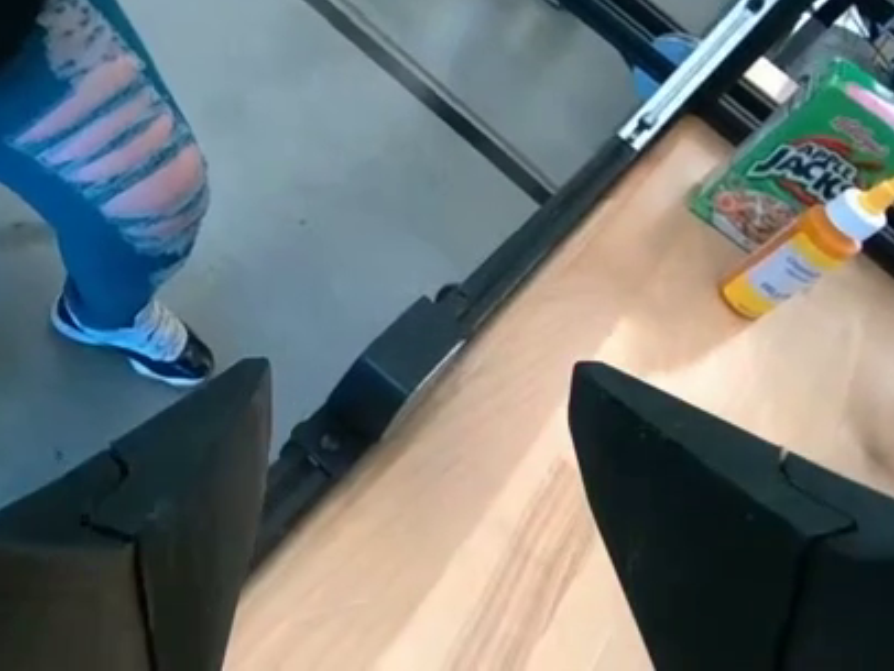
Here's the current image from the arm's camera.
For the green carton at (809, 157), what's the left/right correction for the gripper? Use a full sentence. The left/right gap between the gripper fingers and the green carton measures 0.267 m to the right.
From the tips of the fingers, how far forward along the approach axis is the green carton? Use a full sentence. The approach-axis offset between the TCP and the green carton is 0.344 m.
